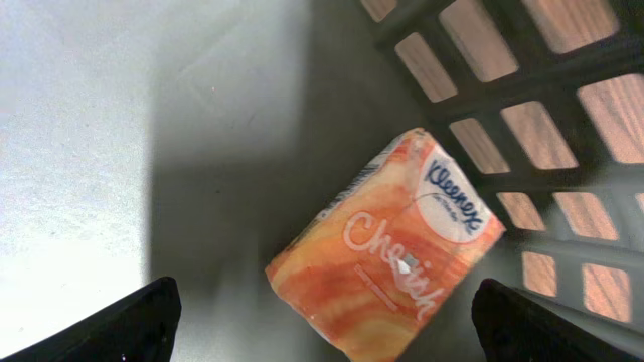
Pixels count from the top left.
The remaining forward travel before the fingers are even with the orange packet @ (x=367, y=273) is 0.01 m.
The lateral correction needed for the orange packet is to the right.
